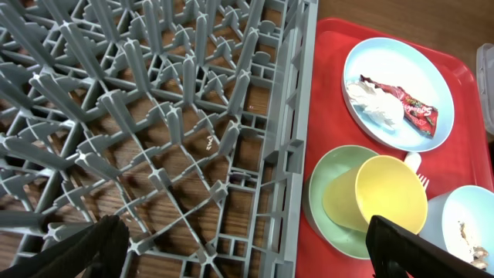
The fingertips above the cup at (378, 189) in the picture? no
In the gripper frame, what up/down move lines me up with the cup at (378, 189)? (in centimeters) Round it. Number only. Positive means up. -10
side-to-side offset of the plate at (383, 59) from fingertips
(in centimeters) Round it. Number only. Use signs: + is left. -21
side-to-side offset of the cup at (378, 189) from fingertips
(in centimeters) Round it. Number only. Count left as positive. -14
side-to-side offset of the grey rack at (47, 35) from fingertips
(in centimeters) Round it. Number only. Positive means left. +23
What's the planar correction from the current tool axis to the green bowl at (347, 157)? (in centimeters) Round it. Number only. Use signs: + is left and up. -12, -8
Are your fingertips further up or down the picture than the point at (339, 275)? up
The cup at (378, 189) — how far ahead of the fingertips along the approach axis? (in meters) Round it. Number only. 0.15
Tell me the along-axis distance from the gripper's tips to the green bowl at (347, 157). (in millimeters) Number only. 191
